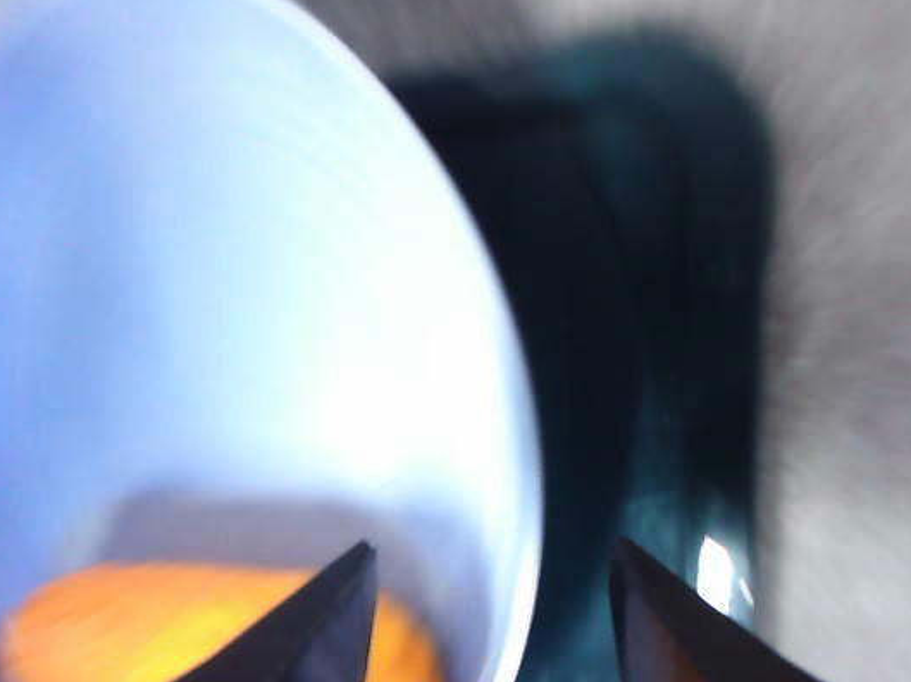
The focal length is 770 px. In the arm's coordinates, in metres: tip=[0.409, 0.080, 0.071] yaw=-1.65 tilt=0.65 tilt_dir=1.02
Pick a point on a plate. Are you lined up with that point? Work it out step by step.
Plate: at (238, 312)
Spot straight below the gripper: (600, 514)
Offset right in the image ≈ -0.090 m
Offset up in the image ≈ 0.038 m
Image right, in the arm's axes = (cos(yaw), sin(yaw)) = (cos(-1.65), sin(-1.65)) = (-0.079, -0.997)
Image up, in the arm's axes = (-sin(yaw), cos(yaw)) = (0.997, -0.079)
Move = offset right × image right + offset up × image up = -0.090 × (-0.079, -0.997) + 0.038 × (0.997, -0.079) = (0.045, 0.087) m
Goal = tip + move = (0.409, 0.080) + (0.045, 0.087) = (0.454, 0.167) m
Distance to move = √(0.045² + 0.087²) = 0.098 m
Lined up (within 0.02 m)? 0.098 ≥ 0.02, so no
